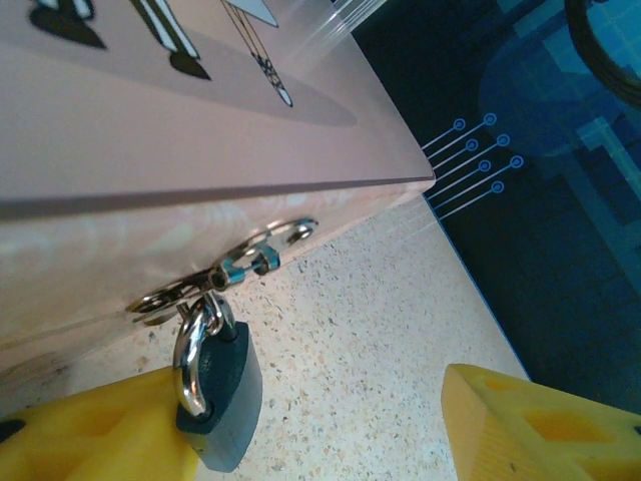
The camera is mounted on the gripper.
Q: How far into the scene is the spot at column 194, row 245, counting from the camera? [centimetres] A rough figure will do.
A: 6 centimetres or so.
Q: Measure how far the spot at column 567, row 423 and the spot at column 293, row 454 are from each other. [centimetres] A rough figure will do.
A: It's about 10 centimetres.
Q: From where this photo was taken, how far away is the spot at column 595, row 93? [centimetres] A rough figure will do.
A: About 51 centimetres.
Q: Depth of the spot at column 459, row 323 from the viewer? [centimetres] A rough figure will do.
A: 39 centimetres or so.
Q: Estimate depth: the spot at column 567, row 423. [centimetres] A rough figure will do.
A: It's roughly 7 centimetres from the lens.
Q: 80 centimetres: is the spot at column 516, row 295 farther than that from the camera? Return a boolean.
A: False
